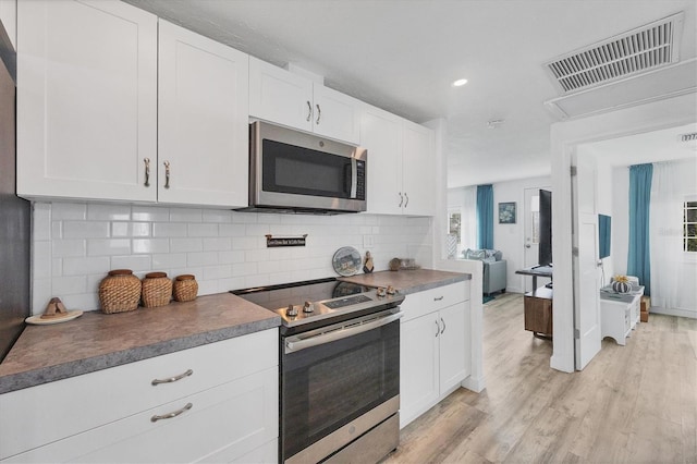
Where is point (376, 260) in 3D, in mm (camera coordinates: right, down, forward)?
(246, 255, 2729)

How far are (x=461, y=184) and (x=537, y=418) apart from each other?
576 cm

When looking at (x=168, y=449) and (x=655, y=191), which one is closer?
(x=168, y=449)

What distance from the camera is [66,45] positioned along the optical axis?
1.17m

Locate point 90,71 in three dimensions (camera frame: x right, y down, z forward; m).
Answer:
(-1.02, -0.64, 1.22)

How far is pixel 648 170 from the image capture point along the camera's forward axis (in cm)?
499

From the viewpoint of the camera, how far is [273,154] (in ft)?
5.54

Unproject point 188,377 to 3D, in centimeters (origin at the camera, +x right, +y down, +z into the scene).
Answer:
(-58, 53, 112)

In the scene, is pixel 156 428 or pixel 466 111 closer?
pixel 156 428

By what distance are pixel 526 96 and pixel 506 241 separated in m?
5.08

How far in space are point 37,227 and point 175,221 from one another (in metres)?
0.54

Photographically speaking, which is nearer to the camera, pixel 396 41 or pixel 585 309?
pixel 396 41

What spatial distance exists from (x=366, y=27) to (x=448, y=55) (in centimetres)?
56

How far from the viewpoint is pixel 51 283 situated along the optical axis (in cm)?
135

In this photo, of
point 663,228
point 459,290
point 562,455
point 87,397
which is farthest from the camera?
point 663,228

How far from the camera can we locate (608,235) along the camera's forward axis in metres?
4.55

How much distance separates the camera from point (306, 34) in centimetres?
168

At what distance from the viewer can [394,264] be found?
2.77 meters

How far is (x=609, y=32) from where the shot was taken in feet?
5.36

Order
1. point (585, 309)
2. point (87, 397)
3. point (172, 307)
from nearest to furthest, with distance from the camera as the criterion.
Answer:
1. point (87, 397)
2. point (172, 307)
3. point (585, 309)

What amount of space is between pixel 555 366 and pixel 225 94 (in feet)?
11.8

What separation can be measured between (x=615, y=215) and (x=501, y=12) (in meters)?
5.58

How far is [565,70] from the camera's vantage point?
2.02m
